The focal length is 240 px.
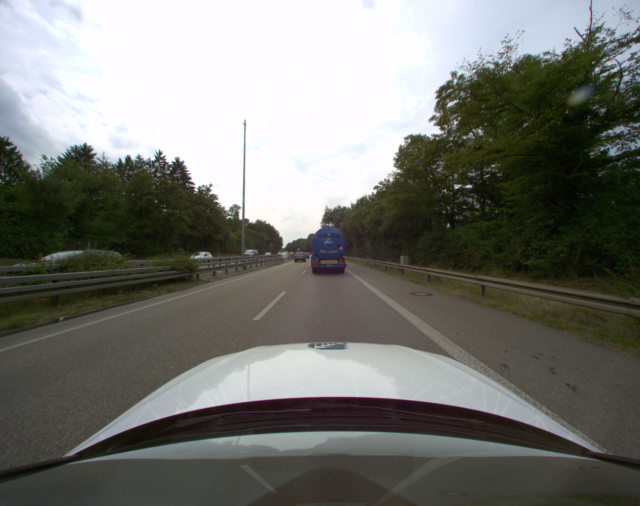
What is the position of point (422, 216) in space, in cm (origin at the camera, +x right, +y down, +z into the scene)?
(945, -331, 2300)

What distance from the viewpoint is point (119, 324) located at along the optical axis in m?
5.28

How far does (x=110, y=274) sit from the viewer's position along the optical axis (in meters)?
7.79

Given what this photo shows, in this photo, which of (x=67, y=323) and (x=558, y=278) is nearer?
(x=67, y=323)

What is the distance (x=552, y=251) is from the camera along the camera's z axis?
8.89 meters

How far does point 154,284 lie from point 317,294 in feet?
23.5

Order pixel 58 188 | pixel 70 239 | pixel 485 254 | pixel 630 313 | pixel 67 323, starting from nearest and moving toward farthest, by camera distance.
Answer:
pixel 630 313, pixel 67 323, pixel 485 254, pixel 58 188, pixel 70 239

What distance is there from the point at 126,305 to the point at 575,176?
51.1 feet

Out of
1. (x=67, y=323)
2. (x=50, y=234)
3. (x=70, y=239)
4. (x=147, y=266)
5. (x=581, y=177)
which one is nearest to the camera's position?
(x=67, y=323)

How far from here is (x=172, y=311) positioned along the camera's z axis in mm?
6426

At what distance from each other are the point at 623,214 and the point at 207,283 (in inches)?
644

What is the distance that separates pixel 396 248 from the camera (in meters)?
26.8

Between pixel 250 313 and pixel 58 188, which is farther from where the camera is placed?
pixel 58 188

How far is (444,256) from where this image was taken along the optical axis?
16.5m

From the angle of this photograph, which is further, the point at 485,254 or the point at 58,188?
the point at 58,188

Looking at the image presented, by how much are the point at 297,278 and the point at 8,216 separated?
74.8 feet

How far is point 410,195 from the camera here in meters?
19.0

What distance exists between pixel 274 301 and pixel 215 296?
256cm

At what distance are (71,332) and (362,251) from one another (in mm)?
46165

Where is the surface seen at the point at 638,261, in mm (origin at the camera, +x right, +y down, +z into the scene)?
(8578, 253, 6549)

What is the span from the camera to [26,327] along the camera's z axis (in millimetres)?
4991

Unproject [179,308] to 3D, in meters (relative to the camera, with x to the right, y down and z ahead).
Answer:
(-4.10, 1.58, 6.78)

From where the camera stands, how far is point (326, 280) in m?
13.4
